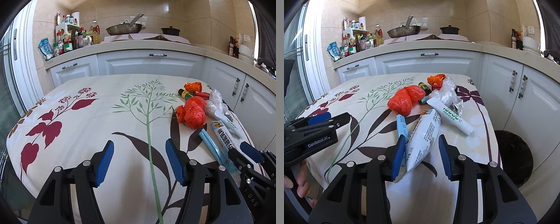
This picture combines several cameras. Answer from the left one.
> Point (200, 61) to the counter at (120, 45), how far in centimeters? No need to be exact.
Roughly 62 cm.
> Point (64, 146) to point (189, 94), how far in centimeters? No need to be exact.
Roughly 32 cm.
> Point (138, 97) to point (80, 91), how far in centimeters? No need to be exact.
Roughly 24 cm.
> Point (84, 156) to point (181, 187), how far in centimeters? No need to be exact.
Roughly 15 cm.
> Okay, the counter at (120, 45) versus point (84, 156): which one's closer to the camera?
I'd say point (84, 156).
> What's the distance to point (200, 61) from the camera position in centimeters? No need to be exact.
It's 66 cm away.
